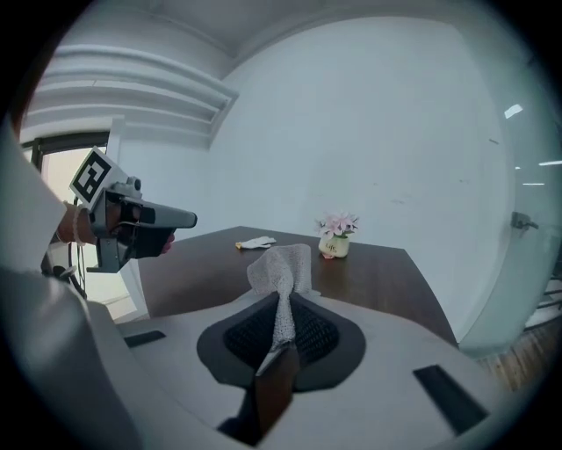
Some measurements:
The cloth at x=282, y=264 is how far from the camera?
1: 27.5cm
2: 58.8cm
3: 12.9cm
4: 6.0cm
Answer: 3: 12.9cm
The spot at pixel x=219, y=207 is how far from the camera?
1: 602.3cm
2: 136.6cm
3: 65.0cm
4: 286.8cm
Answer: 2: 136.6cm
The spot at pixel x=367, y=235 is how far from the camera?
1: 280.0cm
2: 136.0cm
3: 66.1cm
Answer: 3: 66.1cm
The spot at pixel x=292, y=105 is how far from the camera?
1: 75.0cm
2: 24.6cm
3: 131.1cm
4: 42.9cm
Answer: 1: 75.0cm
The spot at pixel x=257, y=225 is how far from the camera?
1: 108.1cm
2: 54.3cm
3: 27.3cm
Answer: 1: 108.1cm
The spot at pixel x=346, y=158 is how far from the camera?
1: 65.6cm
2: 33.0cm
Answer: 1: 65.6cm
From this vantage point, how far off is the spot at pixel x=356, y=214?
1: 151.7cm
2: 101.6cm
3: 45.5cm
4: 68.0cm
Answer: 4: 68.0cm
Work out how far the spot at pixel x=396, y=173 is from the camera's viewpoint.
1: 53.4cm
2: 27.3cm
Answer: 1: 53.4cm
